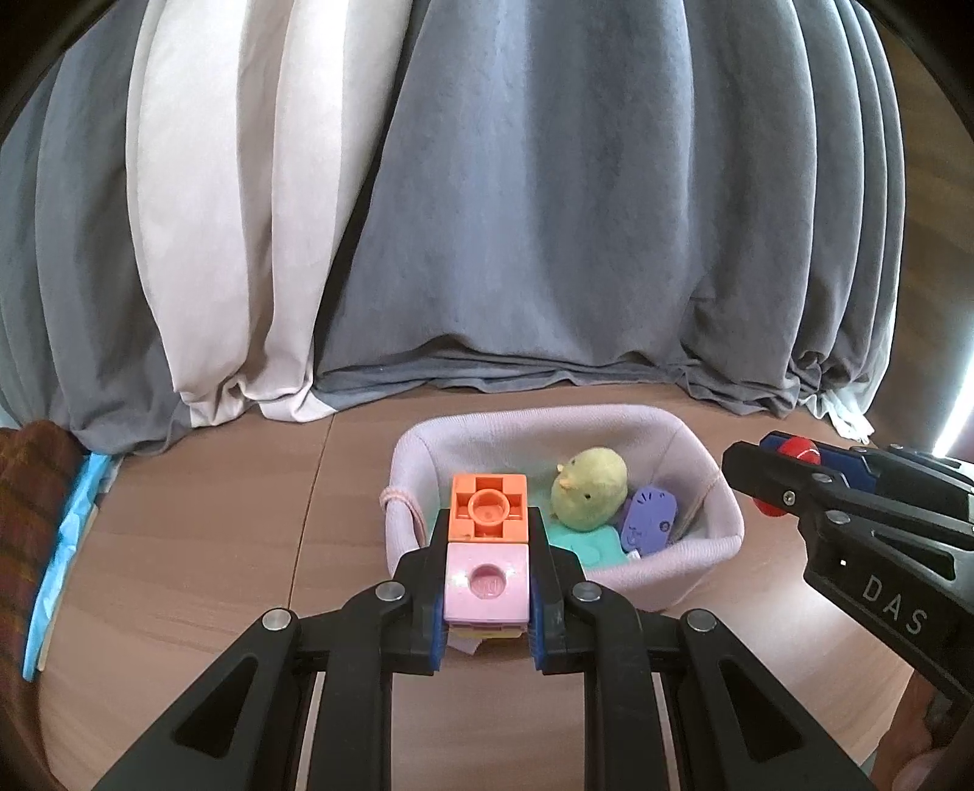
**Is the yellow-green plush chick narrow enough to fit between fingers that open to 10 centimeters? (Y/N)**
Y.

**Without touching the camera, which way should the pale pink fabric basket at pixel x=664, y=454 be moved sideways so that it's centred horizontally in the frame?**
left

